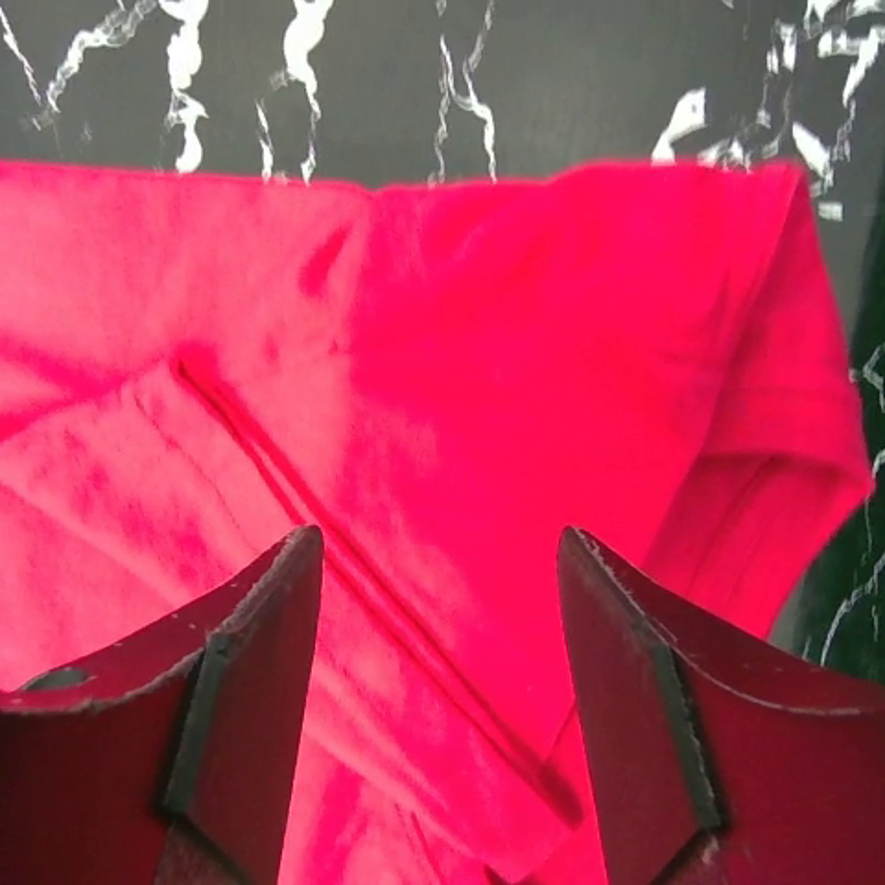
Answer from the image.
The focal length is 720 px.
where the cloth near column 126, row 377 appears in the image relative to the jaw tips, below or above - above
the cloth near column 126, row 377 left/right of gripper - left
